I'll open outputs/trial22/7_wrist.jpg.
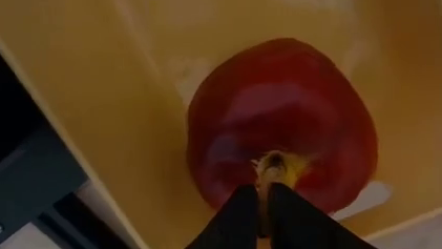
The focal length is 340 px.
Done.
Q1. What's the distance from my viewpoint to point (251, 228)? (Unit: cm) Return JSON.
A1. {"estimate_cm": 7.2}

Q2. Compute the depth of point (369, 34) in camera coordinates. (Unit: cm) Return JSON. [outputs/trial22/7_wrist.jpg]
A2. {"estimate_cm": 17.8}

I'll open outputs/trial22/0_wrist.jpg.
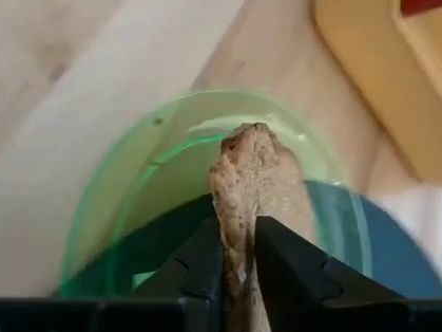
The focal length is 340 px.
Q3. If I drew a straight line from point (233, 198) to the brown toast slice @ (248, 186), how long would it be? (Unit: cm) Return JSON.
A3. {"estimate_cm": 1.0}

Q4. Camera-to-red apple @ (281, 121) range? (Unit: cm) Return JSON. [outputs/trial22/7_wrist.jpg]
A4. {"estimate_cm": 11.0}

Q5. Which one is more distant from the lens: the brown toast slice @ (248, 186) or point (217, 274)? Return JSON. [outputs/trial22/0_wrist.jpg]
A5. {"estimate": "brown toast slice @ (248, 186)"}

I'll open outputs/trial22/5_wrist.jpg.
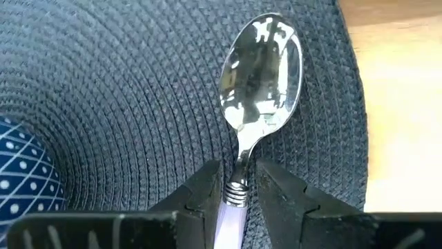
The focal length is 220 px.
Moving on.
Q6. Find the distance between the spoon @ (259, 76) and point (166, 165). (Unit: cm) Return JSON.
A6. {"estimate_cm": 6.4}

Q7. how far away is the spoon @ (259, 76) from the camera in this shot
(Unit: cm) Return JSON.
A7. {"estimate_cm": 9.3}

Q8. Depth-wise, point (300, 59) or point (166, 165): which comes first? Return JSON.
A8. {"estimate": "point (300, 59)"}

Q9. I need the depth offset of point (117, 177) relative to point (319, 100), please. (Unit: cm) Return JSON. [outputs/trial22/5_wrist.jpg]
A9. {"estimate_cm": 2.6}

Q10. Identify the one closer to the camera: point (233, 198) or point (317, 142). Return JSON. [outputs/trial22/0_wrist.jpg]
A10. {"estimate": "point (233, 198)"}

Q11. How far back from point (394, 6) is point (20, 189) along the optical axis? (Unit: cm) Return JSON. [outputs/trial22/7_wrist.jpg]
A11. {"estimate_cm": 2.9}

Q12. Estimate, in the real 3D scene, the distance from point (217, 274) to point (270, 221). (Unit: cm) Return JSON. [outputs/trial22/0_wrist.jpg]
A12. {"estimate_cm": 3.5}

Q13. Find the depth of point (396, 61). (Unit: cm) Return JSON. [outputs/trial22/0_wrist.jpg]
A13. {"estimate_cm": 20.0}

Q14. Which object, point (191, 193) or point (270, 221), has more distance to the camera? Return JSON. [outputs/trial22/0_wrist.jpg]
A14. {"estimate": "point (191, 193)"}

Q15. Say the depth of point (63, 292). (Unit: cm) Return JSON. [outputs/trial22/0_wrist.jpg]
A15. {"estimate_cm": 11.2}

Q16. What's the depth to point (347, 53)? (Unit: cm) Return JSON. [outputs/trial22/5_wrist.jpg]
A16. {"estimate_cm": 9.2}

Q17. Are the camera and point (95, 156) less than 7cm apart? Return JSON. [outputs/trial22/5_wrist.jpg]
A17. {"estimate": false}

